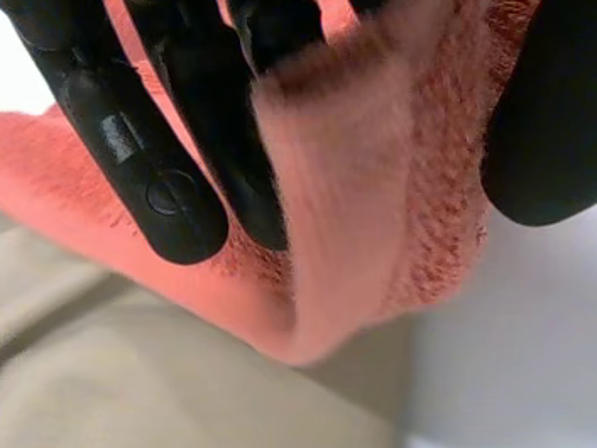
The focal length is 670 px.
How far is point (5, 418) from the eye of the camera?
0.244m

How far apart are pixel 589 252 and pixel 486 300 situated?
0.106 ft

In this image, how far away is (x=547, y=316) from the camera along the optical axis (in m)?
0.182

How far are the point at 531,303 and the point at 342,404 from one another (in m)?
0.063

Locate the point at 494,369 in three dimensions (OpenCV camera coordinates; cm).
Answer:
(5.6, 4.2, 18.4)

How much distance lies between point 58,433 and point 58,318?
0.145ft

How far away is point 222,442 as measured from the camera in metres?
0.199

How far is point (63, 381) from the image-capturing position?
235mm

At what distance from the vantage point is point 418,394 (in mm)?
191

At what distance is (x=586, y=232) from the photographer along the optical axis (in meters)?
0.185

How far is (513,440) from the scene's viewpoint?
0.176 m

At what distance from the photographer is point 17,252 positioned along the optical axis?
27.3cm

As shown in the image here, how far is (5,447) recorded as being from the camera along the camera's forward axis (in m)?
0.239

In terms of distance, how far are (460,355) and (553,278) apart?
0.115 feet

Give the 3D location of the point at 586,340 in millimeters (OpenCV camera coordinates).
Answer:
(79, 32, 176)

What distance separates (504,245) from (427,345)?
3.8 centimetres

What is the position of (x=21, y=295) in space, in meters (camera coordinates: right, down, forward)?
(-0.106, 0.028, 0.264)
